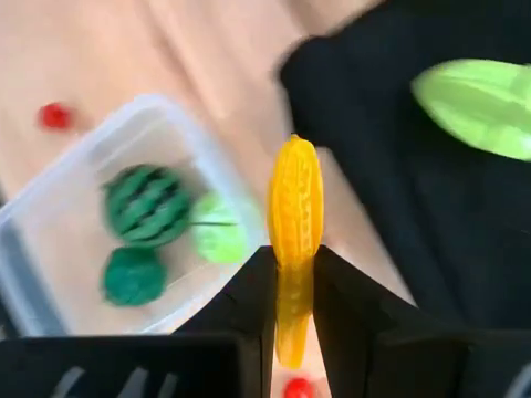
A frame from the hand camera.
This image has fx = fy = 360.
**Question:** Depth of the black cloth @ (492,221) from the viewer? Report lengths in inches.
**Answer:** I'd estimate 8.6 in.

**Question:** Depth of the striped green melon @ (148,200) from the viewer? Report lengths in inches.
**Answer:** I'd estimate 9.0 in.

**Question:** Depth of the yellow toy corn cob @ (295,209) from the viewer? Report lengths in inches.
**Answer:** I'd estimate 3.8 in.

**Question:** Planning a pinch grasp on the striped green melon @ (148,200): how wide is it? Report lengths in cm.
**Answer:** About 5.5 cm, judging by the image.

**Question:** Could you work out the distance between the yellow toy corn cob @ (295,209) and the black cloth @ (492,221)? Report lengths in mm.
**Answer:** About 179 mm.

